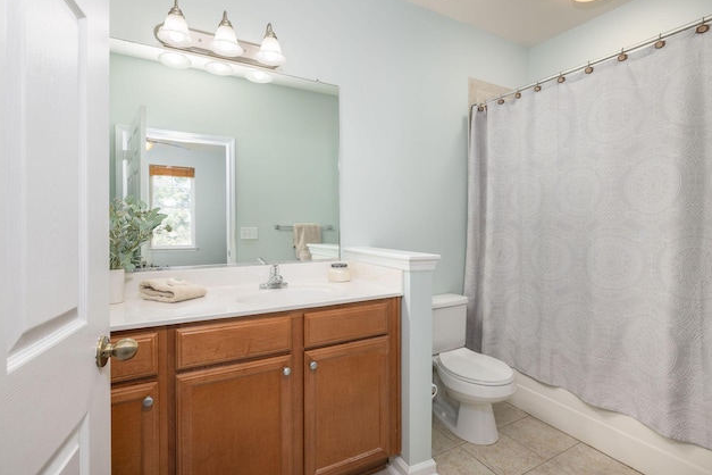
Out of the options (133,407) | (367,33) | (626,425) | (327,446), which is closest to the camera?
(133,407)

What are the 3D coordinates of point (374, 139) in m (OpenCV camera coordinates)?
(0.11, -0.62, 2.10)

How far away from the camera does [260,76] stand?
5.82 feet

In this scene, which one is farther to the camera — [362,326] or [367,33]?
[367,33]

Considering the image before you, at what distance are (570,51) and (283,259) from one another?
2.59m

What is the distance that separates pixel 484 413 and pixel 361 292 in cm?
106

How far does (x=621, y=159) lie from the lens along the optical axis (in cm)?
169

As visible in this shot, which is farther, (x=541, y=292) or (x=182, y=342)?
(x=541, y=292)

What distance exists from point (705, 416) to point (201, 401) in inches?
80.8

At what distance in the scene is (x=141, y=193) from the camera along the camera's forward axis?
1.55 meters

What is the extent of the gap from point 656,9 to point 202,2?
2652mm

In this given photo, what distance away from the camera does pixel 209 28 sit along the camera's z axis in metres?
1.66

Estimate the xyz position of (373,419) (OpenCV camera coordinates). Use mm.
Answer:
(78, 826, 1525)

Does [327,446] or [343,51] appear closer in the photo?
[327,446]

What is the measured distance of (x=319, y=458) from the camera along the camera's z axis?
1.40 meters

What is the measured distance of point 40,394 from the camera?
48 cm

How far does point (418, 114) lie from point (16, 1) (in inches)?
82.2

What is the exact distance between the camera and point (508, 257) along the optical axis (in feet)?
7.36

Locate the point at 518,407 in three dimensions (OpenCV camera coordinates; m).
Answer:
(1.08, 1.13, 2.23)

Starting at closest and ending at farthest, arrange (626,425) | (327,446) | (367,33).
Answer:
(327,446) < (626,425) < (367,33)

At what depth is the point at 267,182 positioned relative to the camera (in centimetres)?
185

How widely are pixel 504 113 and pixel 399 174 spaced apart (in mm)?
840

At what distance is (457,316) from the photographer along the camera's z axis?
86.8 inches
